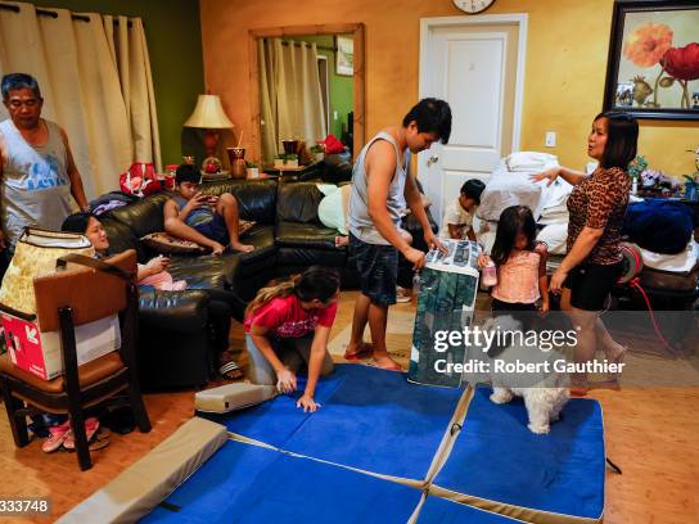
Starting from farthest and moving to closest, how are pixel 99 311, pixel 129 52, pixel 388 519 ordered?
pixel 129 52
pixel 99 311
pixel 388 519

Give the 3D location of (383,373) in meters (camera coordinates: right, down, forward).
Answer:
(0.16, 0.54, 2.73)

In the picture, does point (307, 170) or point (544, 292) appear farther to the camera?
point (307, 170)

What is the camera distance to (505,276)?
262 cm

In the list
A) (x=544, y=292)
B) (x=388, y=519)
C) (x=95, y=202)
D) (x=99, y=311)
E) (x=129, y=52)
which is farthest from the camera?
(x=129, y=52)

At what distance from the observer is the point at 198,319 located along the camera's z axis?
263 centimetres

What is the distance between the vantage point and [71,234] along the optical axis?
7.66 ft

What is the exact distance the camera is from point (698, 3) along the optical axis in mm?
4009

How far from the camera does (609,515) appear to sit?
2.05 m

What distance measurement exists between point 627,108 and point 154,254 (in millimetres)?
3637

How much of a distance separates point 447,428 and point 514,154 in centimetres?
267

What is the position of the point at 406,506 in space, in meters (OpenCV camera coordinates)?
(0.19, 0.80, 1.86)

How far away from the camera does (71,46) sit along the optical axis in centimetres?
413

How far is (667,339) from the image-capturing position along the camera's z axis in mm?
3354

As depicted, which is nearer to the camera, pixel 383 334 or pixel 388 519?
pixel 388 519

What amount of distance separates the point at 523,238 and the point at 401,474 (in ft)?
3.90

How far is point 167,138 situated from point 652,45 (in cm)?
409

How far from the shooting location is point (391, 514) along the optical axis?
5.99 ft

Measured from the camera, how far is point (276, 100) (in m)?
5.82

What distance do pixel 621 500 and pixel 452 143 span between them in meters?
3.47

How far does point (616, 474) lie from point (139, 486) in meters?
1.80

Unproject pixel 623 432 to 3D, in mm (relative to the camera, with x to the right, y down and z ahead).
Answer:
(1223, 759, 2532)
